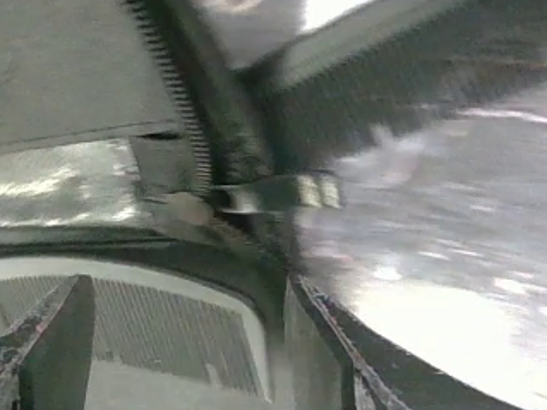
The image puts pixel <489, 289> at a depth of 14.6cm.
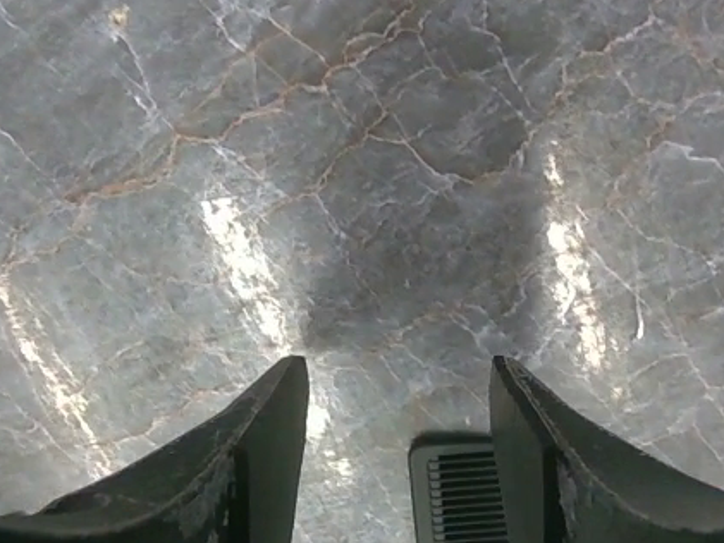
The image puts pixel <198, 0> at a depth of 13.8cm.
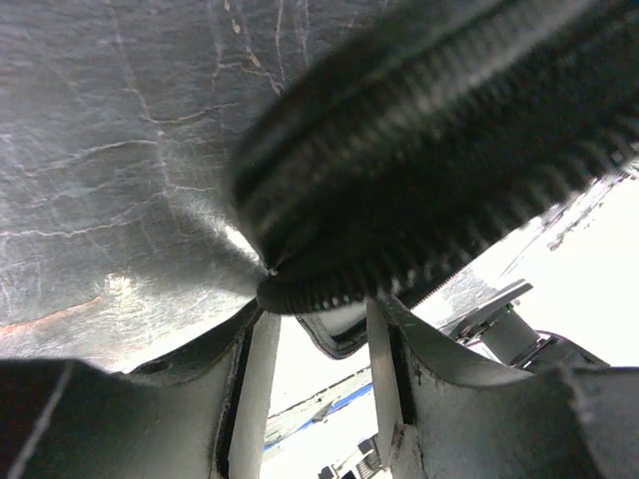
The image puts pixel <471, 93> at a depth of 8.6cm.
